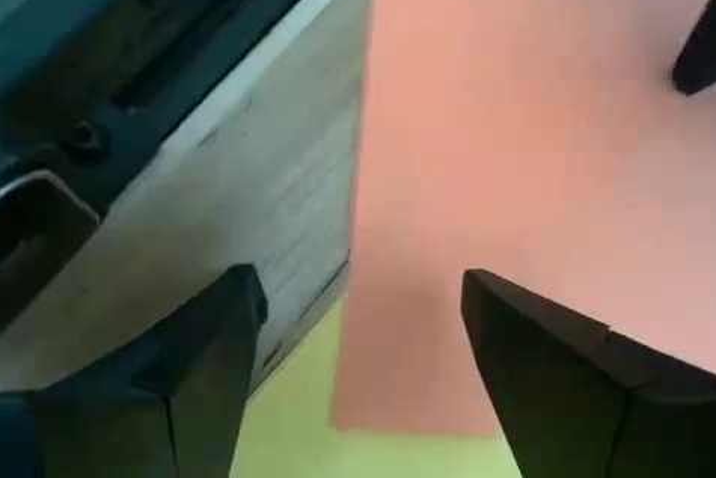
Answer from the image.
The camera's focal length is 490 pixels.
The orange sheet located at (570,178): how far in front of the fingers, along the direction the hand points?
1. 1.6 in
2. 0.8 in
1
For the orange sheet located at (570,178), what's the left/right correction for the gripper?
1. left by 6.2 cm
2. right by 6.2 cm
2
